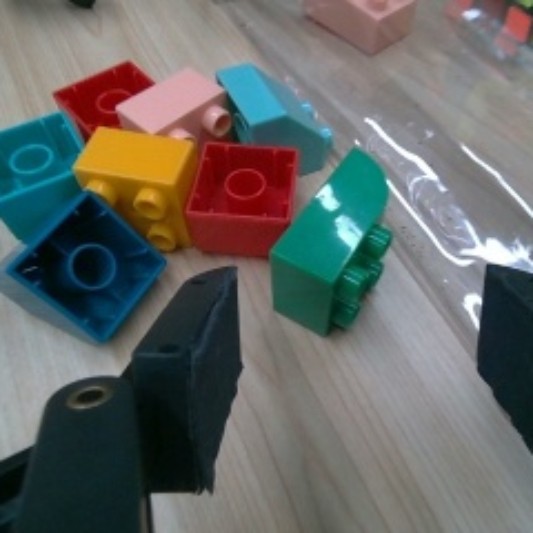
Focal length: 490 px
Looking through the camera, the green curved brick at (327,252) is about 13 centimeters away.
